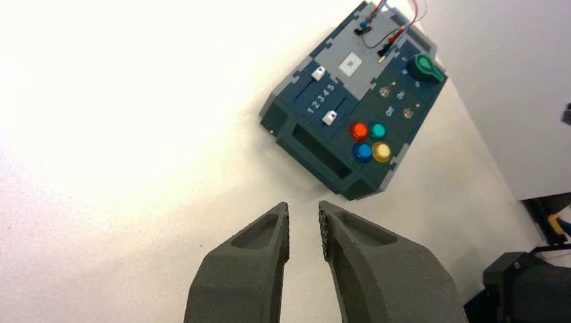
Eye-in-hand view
The bottom switch at (409, 112) sits 49 centimetres from the camera.
The estimated distance from the spot at (123, 285) to the bottom switch at (409, 112) is 49 centimetres.
In this image, the depth of the spot at (372, 29) is roughly 53 centimetres.
Of the two, the spot at (123, 285) and the spot at (151, 54), the one nearest the camera is the spot at (123, 285).
